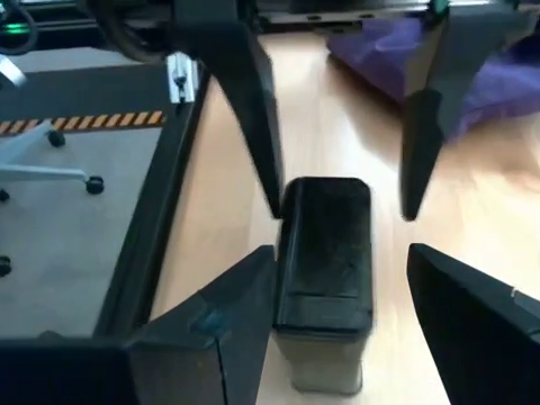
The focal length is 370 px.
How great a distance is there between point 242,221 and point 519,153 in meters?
0.197

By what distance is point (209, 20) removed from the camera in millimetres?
122

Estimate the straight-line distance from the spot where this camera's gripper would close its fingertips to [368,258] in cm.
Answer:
1.3

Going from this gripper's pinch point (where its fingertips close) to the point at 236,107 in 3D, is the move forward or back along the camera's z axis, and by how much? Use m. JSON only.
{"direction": "forward", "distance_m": 0.031}

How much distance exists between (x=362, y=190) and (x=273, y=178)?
37 mm

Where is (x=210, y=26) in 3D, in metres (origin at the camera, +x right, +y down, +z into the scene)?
(-0.019, -0.059, 0.122)

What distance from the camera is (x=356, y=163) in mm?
251

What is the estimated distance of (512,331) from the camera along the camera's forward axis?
5.6cm

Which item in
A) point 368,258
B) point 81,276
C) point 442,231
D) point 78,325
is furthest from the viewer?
point 81,276

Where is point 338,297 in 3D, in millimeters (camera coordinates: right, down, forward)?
(20, 28, 106)

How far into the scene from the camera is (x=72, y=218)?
136.1 centimetres

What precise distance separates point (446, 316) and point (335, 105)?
24.0 centimetres

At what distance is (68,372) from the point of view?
3.7 centimetres

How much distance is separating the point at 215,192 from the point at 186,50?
132mm

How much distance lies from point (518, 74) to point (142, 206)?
26.0 centimetres

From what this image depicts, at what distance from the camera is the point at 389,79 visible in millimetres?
253

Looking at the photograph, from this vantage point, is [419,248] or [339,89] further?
[339,89]

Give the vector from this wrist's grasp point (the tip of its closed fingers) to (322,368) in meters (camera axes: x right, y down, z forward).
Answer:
(-0.002, 0.043, 0.022)

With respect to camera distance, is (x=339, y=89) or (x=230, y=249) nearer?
(x=230, y=249)

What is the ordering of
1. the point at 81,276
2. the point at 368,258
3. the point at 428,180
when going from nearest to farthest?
the point at 368,258, the point at 428,180, the point at 81,276

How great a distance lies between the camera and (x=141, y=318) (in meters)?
0.203

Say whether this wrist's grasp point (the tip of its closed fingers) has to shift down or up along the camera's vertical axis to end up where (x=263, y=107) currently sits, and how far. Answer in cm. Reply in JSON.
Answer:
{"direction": "up", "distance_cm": 5.3}

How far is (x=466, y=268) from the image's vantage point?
83 mm

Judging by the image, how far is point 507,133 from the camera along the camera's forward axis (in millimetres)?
251

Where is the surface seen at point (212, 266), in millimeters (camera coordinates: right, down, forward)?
(-34, 37, 219)

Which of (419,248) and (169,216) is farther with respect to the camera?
(169,216)

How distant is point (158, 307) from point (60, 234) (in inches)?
51.14
